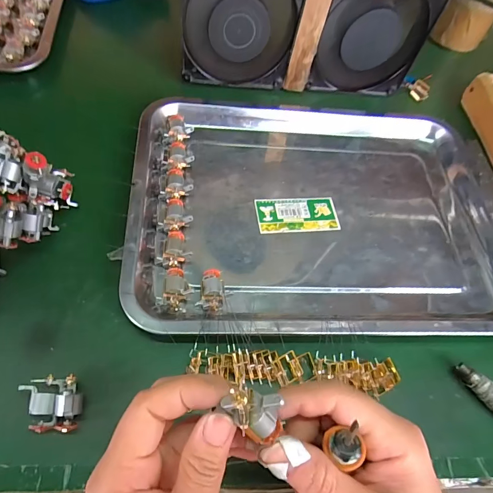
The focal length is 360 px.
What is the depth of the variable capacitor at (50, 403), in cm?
23.9
